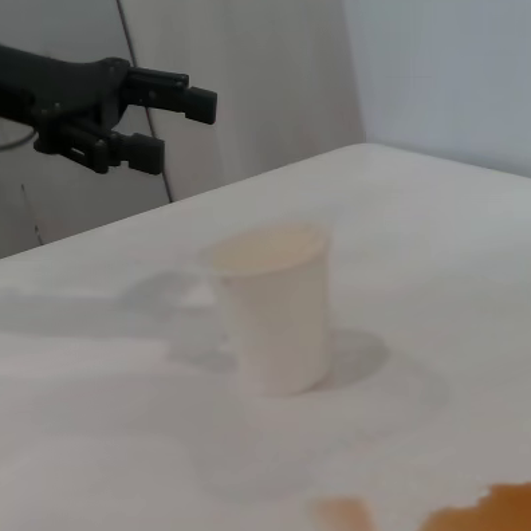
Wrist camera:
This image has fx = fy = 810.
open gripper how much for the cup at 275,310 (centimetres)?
roughly 5.7 centimetres
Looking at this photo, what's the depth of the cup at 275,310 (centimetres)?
I'd say 41.8 centimetres.
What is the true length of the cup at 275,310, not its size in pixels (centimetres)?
Best guess, 9.4 centimetres.
